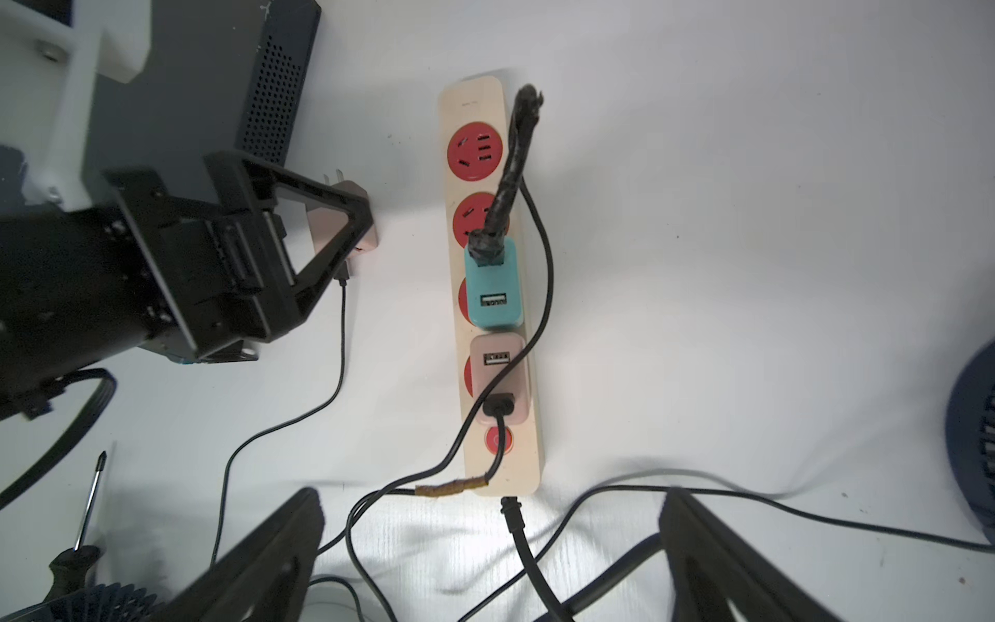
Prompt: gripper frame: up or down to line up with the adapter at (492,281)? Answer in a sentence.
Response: For pointing at the adapter at (492,281), the required vertical shift in the gripper's frame is up.

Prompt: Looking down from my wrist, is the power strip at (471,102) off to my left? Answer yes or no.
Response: Yes.

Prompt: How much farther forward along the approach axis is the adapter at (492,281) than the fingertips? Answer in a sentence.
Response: To be level with the adapter at (492,281), the gripper must still advance 9.3cm.

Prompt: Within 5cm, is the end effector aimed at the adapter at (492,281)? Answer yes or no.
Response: Yes.

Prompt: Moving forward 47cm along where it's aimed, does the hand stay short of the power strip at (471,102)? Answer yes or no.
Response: No.

